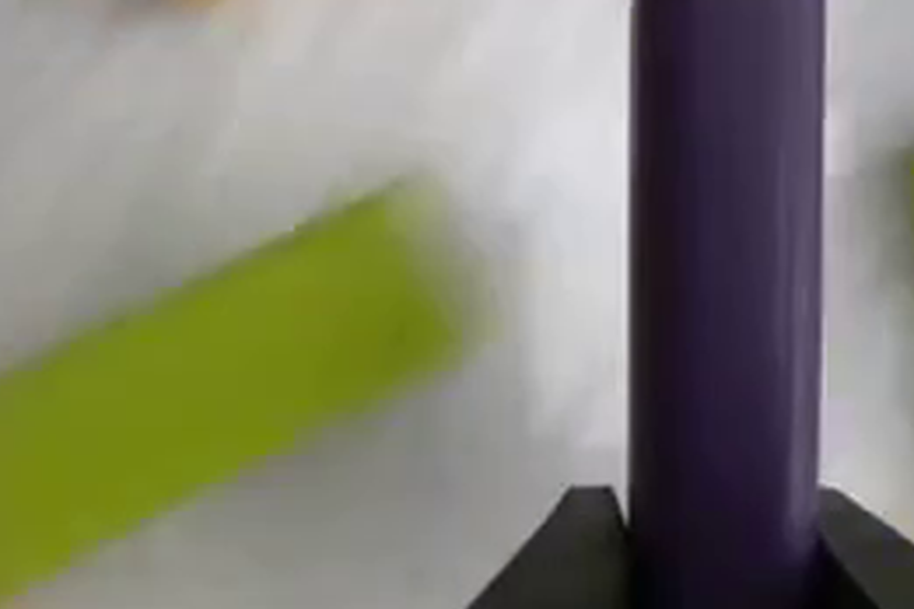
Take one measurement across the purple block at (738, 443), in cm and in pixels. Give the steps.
Physical span: about 1.4 cm
Endpoints: (632, 443), (817, 444)
Span in pixels = sqrt((817 - 632)^2 + (444 - 443)^2) = 185 px
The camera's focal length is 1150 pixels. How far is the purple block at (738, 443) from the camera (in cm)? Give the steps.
Depth = focal length * physical span / span in pixels = 1150 * 1.4 / 185 = 8.7 cm
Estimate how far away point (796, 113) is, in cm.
8.5
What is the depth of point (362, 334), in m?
0.146
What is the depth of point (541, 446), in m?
0.167
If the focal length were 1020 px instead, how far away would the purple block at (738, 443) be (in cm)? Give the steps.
Depth = focal length * physical span / span in pixels = 1020 * 1.4 / 185 = 7.7 cm
